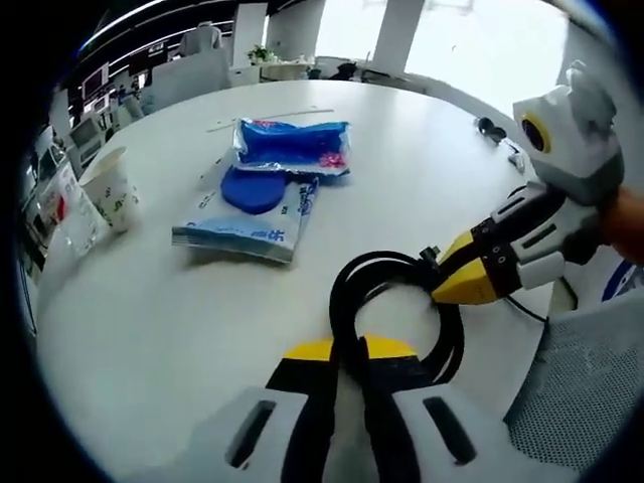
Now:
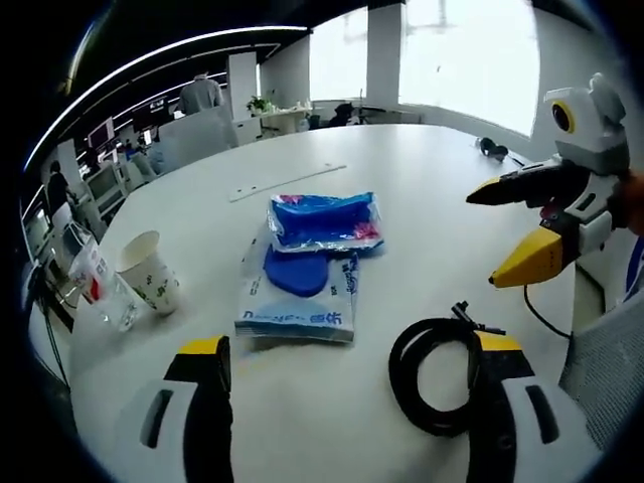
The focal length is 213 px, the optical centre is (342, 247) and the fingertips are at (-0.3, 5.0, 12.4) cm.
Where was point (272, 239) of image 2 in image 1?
[235, 158]
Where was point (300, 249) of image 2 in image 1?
[259, 168]
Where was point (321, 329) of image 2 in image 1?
[258, 243]
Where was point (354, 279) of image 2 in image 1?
[309, 201]
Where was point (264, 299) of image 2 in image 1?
[211, 213]
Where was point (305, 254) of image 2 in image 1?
[264, 173]
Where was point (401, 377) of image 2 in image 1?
[340, 306]
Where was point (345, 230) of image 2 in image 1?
[311, 157]
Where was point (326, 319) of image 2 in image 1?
[268, 236]
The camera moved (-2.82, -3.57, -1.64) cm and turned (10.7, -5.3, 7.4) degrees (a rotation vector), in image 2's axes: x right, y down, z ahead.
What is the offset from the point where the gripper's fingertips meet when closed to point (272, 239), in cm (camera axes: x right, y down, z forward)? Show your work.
In image 1: (235, 158)
Lens distortion: too large to triangulate
Depth by eye ≈ 24.0 cm
Right of the camera ≈ -8.1 cm
Down from the camera ≈ -1.0 cm
Offset = (right, down, depth) - fingertips = (-8.1, -1.0, 24.0) - (-0.3, 5.0, 12.4) = (-7.8, -6.0, 11.6) cm
Would closing now pinch that exact spot? no
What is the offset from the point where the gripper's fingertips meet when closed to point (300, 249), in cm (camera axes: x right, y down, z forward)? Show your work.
In image 1: (259, 168)
Lens distortion: too large to triangulate
Depth by eye ≈ 24.0 cm
Right of the camera = (x - centre x) · depth / focal length = (300 - 342) · 24.0 / 213 = -4.7 cm
Down from the camera = (y - centre y) · depth / focal length = (249 - 247) · 24.0 / 213 = 0.2 cm
Offset = (right, down, depth) - fingertips = (-4.7, 0.2, 24.0) - (-0.3, 5.0, 12.4) = (-4.4, -4.8, 11.6) cm
Would closing now pinch that exact spot? no
